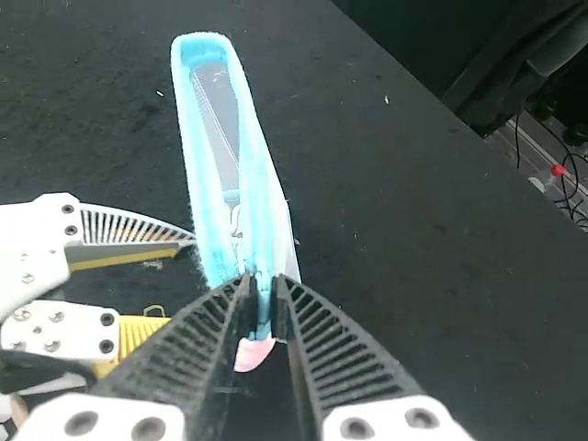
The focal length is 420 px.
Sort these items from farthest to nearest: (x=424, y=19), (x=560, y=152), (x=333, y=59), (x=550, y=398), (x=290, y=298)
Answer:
1. (x=560, y=152)
2. (x=424, y=19)
3. (x=333, y=59)
4. (x=550, y=398)
5. (x=290, y=298)

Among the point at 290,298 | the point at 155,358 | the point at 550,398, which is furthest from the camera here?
the point at 550,398

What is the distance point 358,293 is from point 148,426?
0.300 m

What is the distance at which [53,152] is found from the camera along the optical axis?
36.5cm

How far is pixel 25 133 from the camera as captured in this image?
367 mm

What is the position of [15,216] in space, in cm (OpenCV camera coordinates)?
(-11.4, 0.0, 17.4)

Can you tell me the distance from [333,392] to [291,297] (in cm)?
4.2

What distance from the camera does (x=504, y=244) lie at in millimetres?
398

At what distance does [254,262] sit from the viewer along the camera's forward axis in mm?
146

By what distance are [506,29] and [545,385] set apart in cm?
45.5

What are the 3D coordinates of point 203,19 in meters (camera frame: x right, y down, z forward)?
(-0.094, -0.215, 0.457)

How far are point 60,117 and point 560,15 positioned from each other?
630 mm

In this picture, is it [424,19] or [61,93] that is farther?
[424,19]

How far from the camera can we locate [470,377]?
343 millimetres

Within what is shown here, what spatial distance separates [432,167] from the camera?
423 mm

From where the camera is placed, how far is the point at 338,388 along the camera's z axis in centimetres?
8.5

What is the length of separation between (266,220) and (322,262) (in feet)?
0.731

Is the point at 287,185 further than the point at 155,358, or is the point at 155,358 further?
the point at 287,185

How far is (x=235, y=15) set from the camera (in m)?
0.468

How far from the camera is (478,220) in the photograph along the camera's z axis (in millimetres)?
405

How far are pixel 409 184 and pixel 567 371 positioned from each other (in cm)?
21.1

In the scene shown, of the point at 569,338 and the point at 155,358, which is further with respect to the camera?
the point at 569,338

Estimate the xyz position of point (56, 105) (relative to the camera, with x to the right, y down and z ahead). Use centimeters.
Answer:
(-21.3, -10.2, 38.4)
